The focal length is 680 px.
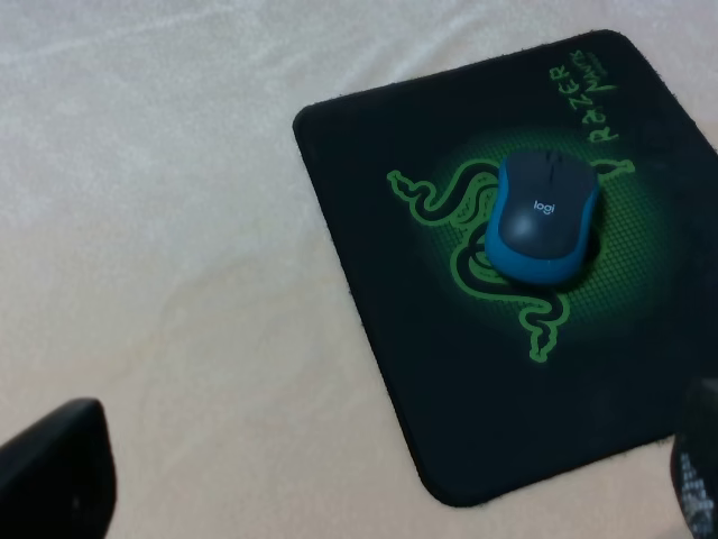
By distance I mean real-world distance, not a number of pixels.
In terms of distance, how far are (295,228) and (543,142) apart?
0.169 m

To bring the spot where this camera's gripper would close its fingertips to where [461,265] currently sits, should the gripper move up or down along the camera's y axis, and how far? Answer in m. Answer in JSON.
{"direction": "up", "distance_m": 0.035}

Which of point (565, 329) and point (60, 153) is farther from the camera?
point (60, 153)

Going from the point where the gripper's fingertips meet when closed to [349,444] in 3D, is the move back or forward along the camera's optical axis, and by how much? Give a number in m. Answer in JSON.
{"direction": "forward", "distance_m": 0.223}

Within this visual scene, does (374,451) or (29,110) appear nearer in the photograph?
(374,451)

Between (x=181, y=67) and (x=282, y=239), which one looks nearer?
(x=282, y=239)

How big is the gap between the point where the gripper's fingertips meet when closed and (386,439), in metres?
0.231

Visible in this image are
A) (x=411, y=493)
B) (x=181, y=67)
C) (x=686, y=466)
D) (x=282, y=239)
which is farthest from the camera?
(x=181, y=67)

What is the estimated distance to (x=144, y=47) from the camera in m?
0.498

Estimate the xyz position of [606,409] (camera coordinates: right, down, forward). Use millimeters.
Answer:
(122, 69, 347)

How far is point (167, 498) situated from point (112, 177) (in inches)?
14.33

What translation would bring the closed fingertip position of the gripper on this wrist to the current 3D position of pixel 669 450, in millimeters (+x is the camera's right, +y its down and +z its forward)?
(40, -4, -25)

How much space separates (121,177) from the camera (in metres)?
0.437

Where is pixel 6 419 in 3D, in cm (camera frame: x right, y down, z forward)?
(-18.7, 7.6, 35.8)

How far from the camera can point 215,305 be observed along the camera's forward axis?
15.31 inches

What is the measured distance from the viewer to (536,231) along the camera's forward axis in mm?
367

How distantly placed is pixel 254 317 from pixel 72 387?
102mm

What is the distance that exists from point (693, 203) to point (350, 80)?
0.776 ft

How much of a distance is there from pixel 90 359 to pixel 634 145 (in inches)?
13.85

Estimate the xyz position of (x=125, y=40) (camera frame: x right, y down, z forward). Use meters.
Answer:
(-0.176, -0.170, 0.502)

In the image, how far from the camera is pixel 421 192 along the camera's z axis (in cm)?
42.3

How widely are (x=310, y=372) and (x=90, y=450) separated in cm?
27.0

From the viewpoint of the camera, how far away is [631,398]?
0.375 feet

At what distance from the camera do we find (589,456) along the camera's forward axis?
1.111ft

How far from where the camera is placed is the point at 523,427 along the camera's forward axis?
346mm

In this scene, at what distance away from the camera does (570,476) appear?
1.104 feet

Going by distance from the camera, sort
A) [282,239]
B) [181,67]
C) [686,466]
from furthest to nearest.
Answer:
[181,67] → [282,239] → [686,466]
